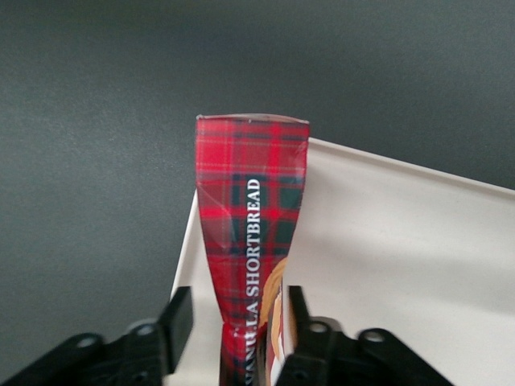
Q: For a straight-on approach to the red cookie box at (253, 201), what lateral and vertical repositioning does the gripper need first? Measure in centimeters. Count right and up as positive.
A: 1.0, 5.8
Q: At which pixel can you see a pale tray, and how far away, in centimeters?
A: (387, 258), 21.9 centimeters
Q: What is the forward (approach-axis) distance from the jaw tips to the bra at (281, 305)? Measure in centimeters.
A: Can't see any bra.
